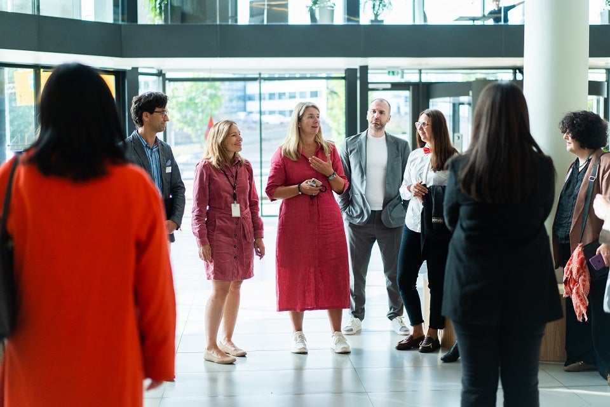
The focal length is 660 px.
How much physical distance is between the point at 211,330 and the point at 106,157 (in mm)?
2807

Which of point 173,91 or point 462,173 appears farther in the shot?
point 173,91

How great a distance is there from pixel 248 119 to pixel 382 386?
9.74m

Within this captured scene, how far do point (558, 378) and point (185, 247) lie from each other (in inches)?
273

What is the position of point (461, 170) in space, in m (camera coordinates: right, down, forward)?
(0.60, -0.13, 2.51)

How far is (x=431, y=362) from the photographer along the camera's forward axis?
14.5 feet

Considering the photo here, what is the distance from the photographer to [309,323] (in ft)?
18.1

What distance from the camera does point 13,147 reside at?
10.0 meters

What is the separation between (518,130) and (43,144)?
1.67 metres

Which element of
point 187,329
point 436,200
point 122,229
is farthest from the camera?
point 187,329

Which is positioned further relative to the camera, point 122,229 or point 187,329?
point 187,329

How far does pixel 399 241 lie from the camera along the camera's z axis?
5.22 metres

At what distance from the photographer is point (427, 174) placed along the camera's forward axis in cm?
454

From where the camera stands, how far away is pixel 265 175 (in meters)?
13.2

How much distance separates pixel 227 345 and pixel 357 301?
115cm

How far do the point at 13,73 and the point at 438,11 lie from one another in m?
6.77

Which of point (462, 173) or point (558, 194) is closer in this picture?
point (462, 173)

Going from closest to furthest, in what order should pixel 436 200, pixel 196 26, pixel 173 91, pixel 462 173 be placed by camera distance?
pixel 462 173, pixel 436 200, pixel 196 26, pixel 173 91

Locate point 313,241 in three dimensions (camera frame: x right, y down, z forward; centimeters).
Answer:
(6, 27, 466)

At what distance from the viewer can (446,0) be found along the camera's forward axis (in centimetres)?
1070

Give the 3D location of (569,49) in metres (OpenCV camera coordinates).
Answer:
(1.84, -1.07, 4.58)

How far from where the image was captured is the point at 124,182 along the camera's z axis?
1789mm

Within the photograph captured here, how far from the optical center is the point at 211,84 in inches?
504
